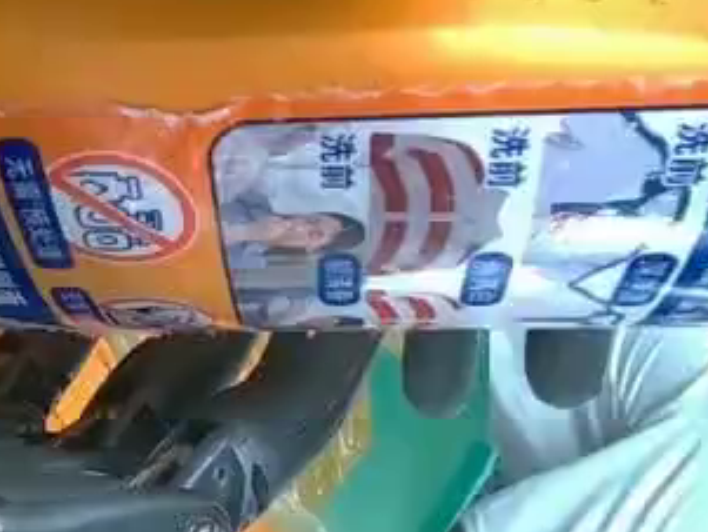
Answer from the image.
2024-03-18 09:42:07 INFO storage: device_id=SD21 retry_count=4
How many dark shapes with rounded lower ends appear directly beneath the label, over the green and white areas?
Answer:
There are two such dark shapes.
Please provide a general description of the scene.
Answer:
A glossy orange container with a printed label fills the upper part of the view, and the label bears blue Chinese characters and small pictures, including a striped garment. Beneath it are dark grey and black items, a green surface, and crinkled whitish material.
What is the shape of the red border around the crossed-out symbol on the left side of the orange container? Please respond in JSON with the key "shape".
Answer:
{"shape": "circle"}
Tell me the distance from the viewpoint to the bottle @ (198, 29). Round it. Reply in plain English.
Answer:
10 centimeters from the camera.
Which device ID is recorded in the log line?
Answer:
The recorded device ID is SD21.
